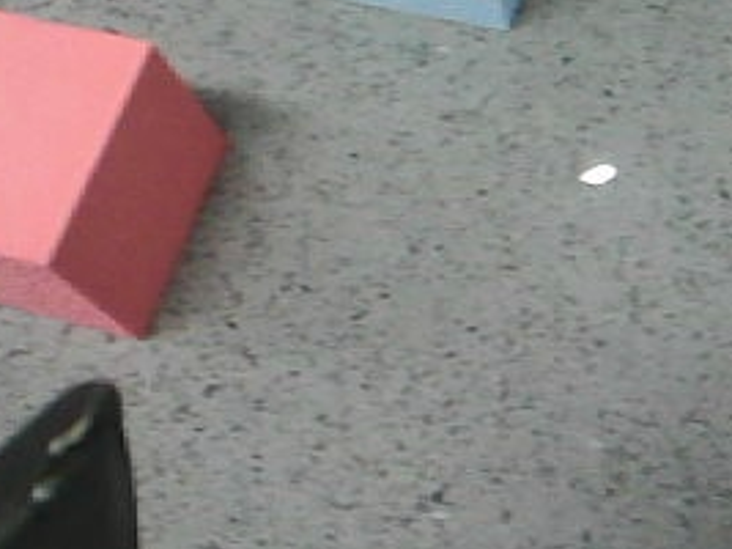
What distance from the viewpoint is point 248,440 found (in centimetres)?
36.2

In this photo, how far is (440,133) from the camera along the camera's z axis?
0.38 meters

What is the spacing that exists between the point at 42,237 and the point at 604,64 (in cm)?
15.9

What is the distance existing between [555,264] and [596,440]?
0.05 meters

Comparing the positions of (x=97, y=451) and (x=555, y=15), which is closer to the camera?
(x=97, y=451)

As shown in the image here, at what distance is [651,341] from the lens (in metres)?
0.35

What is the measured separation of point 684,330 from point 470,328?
0.182 feet

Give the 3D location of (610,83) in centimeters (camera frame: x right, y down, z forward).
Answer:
(6.9, -5.3, 37.3)

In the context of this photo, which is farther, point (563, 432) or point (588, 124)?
point (588, 124)

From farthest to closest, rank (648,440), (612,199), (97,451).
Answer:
(612,199) → (648,440) → (97,451)

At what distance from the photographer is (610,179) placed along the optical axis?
14.30 inches

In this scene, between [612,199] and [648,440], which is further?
[612,199]

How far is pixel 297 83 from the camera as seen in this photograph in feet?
1.30

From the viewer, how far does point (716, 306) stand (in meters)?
0.34

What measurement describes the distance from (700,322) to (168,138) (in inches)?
5.77

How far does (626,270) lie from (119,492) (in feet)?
0.84

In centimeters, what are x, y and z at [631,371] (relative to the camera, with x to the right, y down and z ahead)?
(6.8, 2.5, 34.5)

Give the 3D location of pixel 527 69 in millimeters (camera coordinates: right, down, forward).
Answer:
(46, -58, 380)

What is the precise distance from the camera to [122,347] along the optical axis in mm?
380

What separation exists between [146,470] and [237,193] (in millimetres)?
78

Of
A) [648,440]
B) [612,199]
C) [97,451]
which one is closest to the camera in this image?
[97,451]

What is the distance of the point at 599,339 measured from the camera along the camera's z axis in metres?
0.35

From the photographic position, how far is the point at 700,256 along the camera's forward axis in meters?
0.35
